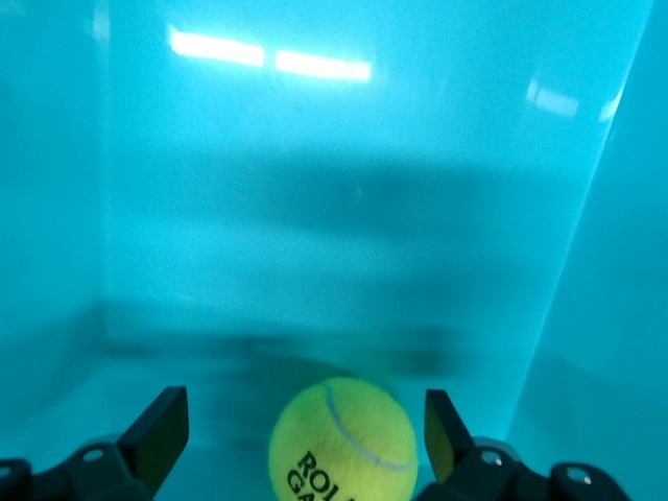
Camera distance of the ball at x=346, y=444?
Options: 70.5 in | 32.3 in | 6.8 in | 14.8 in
6.8 in
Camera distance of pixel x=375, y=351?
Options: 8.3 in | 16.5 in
8.3 in
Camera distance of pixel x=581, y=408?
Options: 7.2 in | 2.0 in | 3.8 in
7.2 in
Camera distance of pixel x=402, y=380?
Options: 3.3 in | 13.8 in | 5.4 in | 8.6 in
8.6 in
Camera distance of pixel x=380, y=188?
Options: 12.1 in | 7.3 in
7.3 in
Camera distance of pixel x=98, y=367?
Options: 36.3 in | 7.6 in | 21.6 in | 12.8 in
7.6 in
